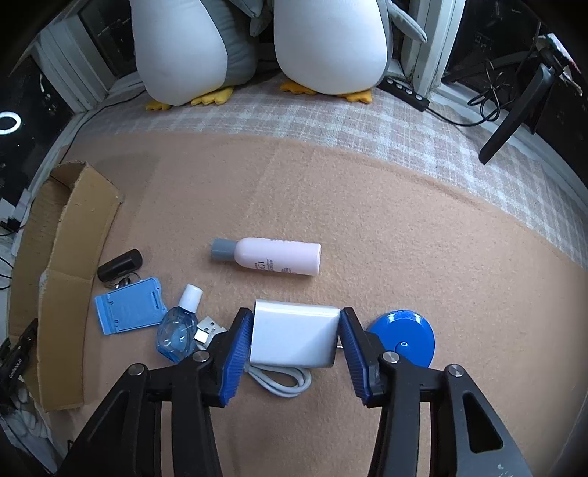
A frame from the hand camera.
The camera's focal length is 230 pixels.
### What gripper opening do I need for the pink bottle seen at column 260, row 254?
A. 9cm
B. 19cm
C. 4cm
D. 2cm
D

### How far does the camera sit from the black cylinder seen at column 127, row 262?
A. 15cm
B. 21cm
A

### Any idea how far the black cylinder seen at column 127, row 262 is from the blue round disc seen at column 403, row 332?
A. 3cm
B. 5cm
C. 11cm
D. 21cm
D

